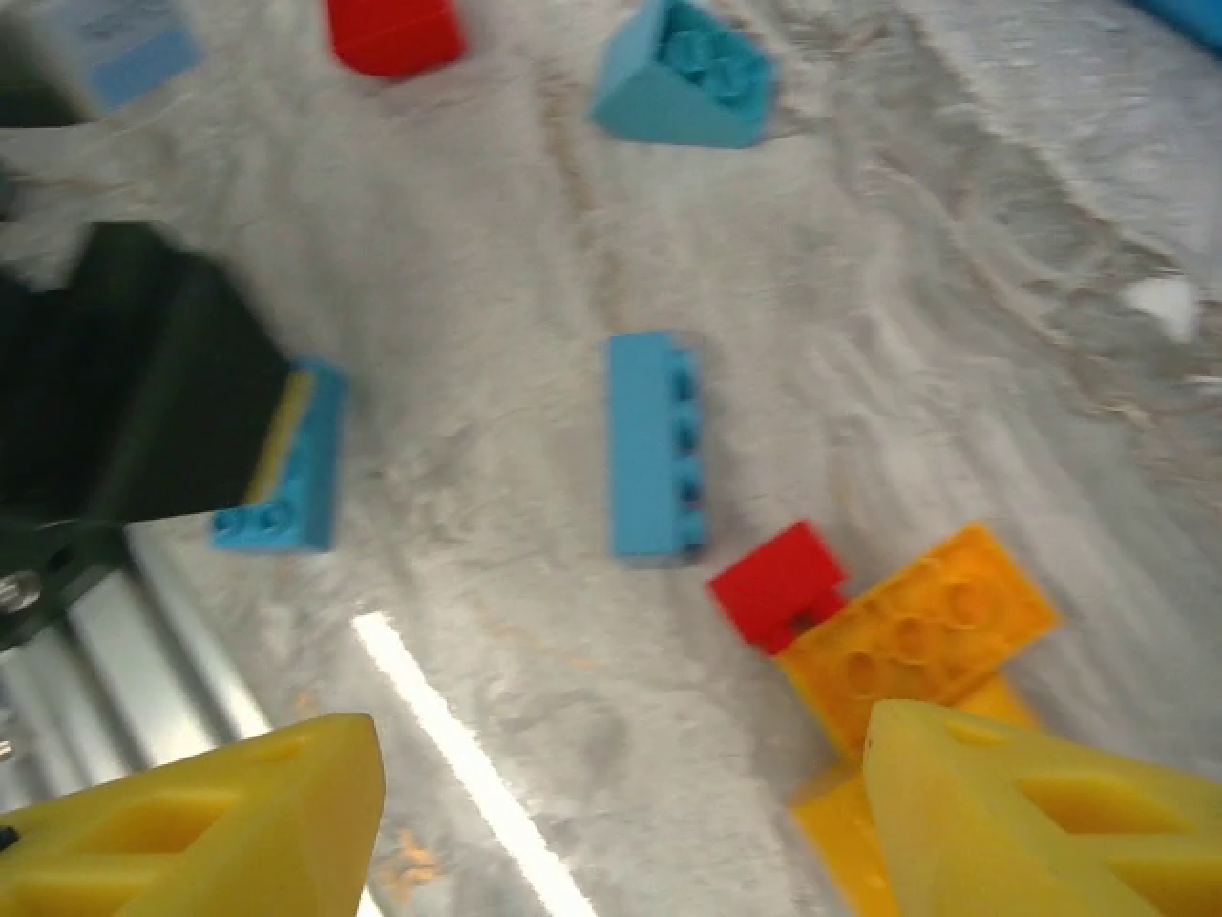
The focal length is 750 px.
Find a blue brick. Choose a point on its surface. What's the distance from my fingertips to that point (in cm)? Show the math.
Where the fingertips would meet: at (622, 741), depth ≈ 9.3 cm
Blue brick: at (655, 472), depth ≈ 20.2 cm
Forward = object depth − fingertip depth = 20.2 − 9.3 = 10.9 cm
Right of the fingertips ≈ 1.0 cm
Down from the fingertips ≈ -3.2 cm
Total distance = √(forward² + right² + down²) = √(10.9² + 1.0² + (-3.2)²) = 11.4 cm
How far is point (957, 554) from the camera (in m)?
0.193
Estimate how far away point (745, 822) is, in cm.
20.4
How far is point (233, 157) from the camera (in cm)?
29.9
